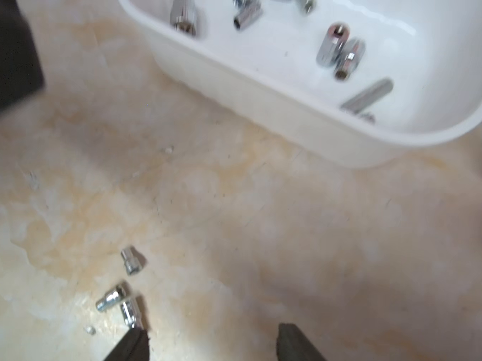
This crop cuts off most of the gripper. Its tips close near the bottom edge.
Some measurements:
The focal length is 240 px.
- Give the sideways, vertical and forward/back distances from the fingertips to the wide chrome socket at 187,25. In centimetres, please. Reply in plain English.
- In gripper coordinates, the offset from the fingertips to the wide chrome socket at 187,25 is 2.1 cm to the left, 12.9 cm up and 19.1 cm forward.
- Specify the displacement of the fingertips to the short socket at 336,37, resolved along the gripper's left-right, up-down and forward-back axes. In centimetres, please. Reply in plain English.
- The gripper-frame move from the fingertips to the short socket at 336,37 is 9.9 cm to the right, 11.7 cm up and 16.3 cm forward.
